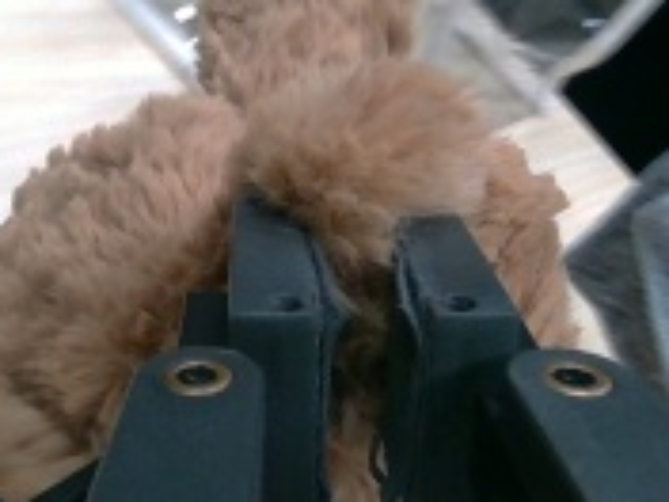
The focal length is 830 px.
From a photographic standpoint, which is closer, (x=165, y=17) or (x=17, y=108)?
(x=17, y=108)

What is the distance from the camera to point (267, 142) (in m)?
0.110

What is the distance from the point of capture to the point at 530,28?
0.560 meters

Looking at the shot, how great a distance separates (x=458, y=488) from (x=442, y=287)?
2.0 centimetres

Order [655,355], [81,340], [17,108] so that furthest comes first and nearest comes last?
[17,108] > [655,355] > [81,340]

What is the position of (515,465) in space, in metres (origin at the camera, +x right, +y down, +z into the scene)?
(0.015, 0.018, 0.071)

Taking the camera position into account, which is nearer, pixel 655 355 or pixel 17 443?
pixel 17 443

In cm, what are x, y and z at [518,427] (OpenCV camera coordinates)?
(1.5, 1.5, 7.1)

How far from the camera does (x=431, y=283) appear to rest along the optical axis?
87 mm

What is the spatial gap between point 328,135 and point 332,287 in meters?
0.024

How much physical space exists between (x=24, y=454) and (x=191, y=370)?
0.135 feet

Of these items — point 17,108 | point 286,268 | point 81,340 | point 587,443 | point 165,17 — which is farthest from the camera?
point 165,17

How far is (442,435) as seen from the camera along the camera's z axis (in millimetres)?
82

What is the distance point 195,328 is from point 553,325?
72 millimetres

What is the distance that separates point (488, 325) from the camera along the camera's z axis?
0.266 feet

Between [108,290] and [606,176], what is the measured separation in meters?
0.506

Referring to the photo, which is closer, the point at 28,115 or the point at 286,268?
the point at 286,268

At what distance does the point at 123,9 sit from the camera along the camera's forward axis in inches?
17.29

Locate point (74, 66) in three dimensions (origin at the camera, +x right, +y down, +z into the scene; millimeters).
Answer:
(-129, -91, 396)

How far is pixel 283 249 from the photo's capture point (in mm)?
94

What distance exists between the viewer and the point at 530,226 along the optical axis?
5.12 inches

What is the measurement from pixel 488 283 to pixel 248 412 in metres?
0.032

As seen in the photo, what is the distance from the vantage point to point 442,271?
8.9 cm
